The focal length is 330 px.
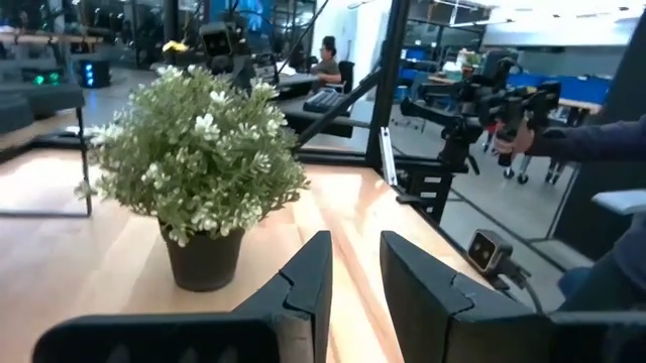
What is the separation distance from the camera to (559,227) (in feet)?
7.958

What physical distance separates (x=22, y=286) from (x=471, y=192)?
3438mm

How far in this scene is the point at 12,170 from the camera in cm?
54.7

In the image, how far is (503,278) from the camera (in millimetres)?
427

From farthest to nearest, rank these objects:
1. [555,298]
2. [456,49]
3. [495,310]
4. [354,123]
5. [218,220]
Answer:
[456,49], [555,298], [354,123], [218,220], [495,310]

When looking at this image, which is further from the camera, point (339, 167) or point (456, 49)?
point (456, 49)

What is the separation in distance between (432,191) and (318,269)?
84.5cm

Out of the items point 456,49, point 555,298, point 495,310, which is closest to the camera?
point 495,310

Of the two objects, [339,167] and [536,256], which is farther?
[536,256]

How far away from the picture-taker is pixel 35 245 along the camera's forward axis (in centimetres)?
37.5

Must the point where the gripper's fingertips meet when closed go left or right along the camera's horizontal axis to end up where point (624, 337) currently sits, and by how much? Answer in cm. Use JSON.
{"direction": "right", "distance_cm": 2.2}

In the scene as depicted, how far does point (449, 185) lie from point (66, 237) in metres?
0.810

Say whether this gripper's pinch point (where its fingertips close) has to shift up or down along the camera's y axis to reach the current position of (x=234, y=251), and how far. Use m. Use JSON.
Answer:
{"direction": "down", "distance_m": 0.050}

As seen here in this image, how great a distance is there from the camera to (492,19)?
4.300 metres

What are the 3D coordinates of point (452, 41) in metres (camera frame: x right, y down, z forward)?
(1.788, -2.014, 4.567)

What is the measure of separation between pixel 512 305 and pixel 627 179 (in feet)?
8.618

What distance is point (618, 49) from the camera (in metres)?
3.365

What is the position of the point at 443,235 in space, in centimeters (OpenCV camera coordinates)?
(19.0, 8.2, 52.5)

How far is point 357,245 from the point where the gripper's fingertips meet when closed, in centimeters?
36.3

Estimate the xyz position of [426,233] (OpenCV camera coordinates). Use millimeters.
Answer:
(162, 78, 526)

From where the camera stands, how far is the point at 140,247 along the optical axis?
396 mm

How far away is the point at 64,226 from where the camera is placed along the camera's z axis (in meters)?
0.417

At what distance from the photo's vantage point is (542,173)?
4.198 meters

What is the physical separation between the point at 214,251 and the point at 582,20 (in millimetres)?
4795

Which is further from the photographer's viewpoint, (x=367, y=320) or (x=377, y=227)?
(x=377, y=227)

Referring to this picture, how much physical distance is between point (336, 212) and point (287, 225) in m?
0.099

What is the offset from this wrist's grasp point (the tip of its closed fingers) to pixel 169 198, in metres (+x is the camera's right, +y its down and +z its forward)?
(-0.129, -0.009, 0.138)
